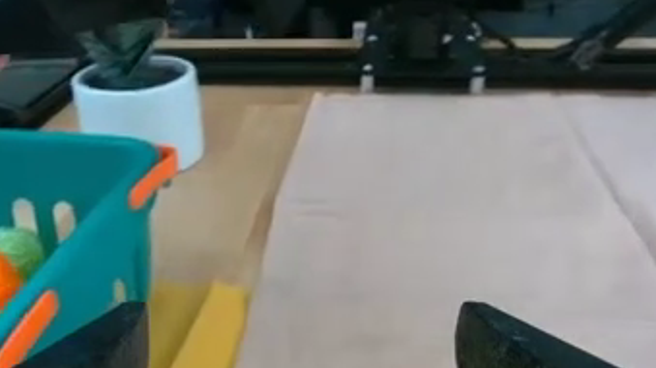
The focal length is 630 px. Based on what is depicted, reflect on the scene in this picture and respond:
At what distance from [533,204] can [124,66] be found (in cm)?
31.1

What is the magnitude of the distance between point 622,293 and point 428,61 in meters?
0.342

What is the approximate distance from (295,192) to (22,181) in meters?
0.191

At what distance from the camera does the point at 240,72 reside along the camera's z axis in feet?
2.216

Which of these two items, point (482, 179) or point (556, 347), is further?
point (482, 179)

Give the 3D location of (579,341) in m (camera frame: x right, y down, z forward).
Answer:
(0.125, 0.080, 0.328)

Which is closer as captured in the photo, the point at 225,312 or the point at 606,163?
the point at 225,312

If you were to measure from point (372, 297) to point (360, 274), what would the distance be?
22 millimetres

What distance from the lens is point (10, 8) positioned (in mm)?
219

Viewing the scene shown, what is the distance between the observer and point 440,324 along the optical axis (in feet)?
1.106

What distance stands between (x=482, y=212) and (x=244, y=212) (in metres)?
0.163

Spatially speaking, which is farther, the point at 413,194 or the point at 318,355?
the point at 413,194

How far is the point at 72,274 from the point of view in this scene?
0.219m

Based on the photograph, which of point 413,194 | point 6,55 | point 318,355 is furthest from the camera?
point 413,194

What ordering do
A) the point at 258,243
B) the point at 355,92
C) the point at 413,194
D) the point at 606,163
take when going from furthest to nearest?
the point at 355,92, the point at 606,163, the point at 413,194, the point at 258,243

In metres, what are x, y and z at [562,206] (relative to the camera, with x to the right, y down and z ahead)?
(0.157, 0.016, 0.447)

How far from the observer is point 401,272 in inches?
14.87

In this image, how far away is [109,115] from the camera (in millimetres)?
455

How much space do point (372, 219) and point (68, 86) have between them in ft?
1.274

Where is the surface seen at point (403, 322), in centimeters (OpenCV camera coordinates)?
(3.9, 7.4, 33.6)

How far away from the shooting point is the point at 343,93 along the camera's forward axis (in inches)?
25.23

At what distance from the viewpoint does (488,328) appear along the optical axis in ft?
0.318

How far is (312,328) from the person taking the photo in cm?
33.1
